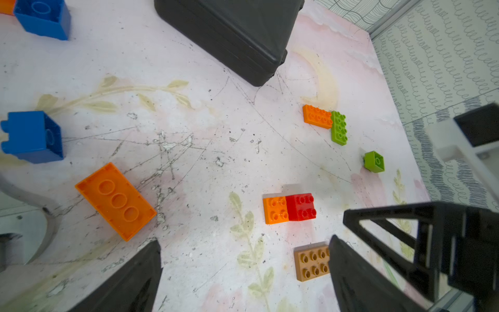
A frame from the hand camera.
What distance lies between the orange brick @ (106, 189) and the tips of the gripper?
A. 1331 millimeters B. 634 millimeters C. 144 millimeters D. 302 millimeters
C. 144 millimeters
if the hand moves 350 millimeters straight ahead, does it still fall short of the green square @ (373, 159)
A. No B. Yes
A. No
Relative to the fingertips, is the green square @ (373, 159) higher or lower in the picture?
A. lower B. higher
B. higher
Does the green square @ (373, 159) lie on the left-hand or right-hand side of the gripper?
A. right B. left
A. right
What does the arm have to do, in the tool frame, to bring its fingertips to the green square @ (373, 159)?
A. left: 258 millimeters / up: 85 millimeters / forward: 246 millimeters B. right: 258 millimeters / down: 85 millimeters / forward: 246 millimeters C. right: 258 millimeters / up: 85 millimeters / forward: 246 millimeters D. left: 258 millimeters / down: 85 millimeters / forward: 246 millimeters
B. right: 258 millimeters / down: 85 millimeters / forward: 246 millimeters
